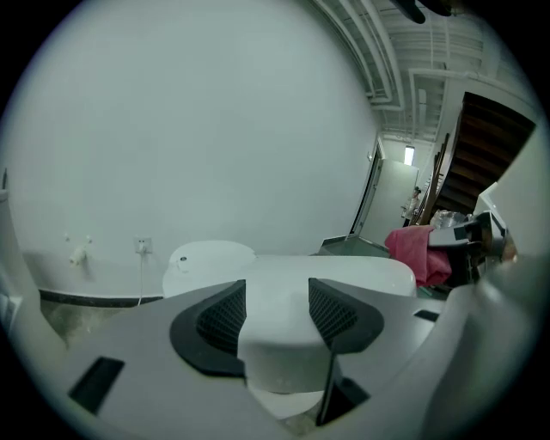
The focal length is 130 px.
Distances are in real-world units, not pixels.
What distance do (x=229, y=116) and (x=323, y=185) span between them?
0.911 metres

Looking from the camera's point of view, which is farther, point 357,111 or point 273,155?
point 357,111

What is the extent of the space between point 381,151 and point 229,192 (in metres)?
3.375

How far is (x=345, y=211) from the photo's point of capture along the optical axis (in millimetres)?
1654

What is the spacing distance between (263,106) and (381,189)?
3.200 meters

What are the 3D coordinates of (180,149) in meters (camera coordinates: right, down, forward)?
(-0.386, -0.286, 0.423)

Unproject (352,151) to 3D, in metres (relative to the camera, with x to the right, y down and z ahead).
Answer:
(0.909, -0.793, 1.294)

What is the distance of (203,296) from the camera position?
0.201 ft

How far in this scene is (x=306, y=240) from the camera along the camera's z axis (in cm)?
123.4

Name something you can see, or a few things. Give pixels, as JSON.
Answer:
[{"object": "small bright light", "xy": [410, 155]}, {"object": "socket", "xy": [143, 247]}, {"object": "thin cable", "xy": [141, 279]}]

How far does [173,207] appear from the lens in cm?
48.0

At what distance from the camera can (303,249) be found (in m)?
1.264

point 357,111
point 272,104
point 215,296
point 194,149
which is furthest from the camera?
point 357,111

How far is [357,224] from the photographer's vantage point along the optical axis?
2.882 m

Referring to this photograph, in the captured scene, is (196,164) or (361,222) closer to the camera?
(196,164)

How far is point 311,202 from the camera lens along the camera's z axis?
1082mm

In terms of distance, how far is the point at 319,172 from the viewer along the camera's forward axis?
1.011 metres

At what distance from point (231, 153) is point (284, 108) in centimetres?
42.4
